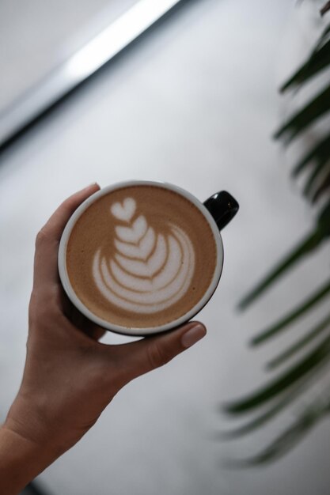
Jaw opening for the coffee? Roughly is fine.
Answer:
86mm
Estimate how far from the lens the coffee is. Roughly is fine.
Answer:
445mm
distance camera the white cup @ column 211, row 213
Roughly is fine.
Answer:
465mm
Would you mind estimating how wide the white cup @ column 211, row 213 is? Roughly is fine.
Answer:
88mm
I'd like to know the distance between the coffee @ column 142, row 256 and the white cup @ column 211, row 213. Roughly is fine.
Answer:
52mm
